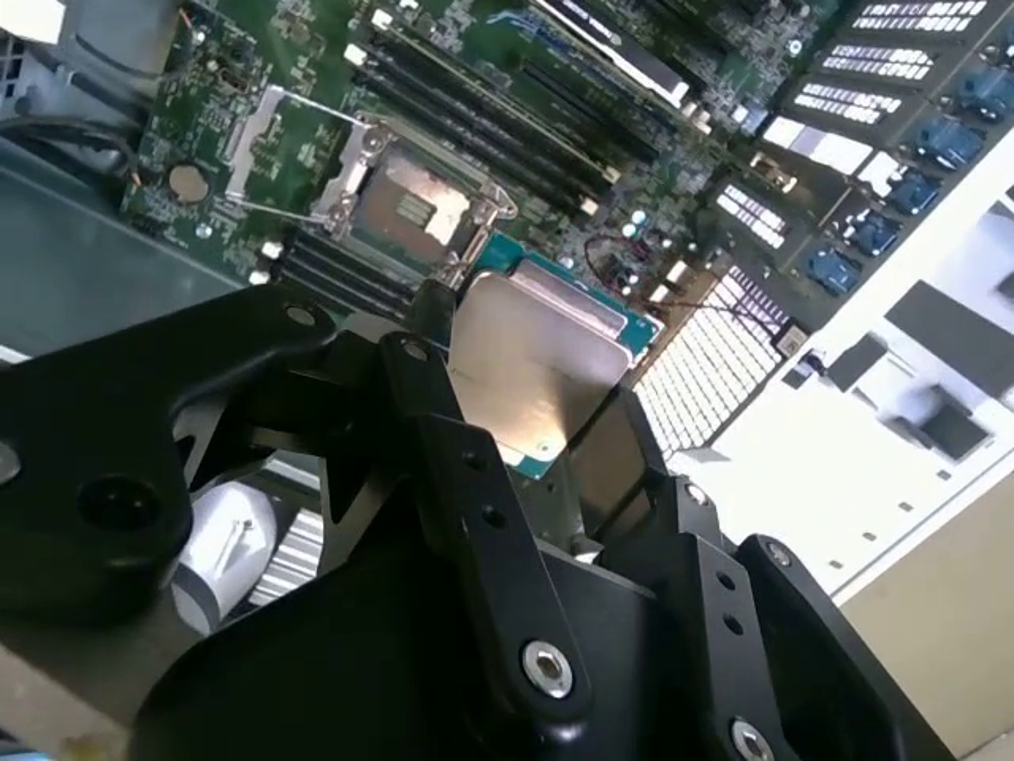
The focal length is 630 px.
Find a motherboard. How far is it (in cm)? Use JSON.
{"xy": [365, 135], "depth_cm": 33.4}
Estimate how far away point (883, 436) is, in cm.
48.7
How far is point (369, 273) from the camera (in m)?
0.380
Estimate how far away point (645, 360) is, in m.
0.381
